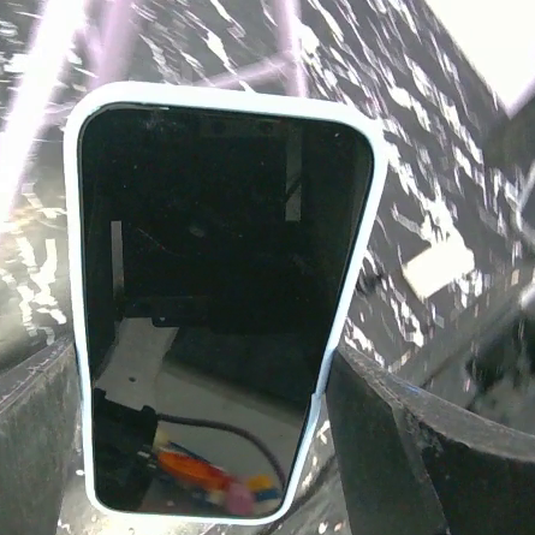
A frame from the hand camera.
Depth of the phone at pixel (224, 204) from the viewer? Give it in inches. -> Approx. 5.0 in.
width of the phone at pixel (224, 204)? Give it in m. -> Approx. 0.074 m.
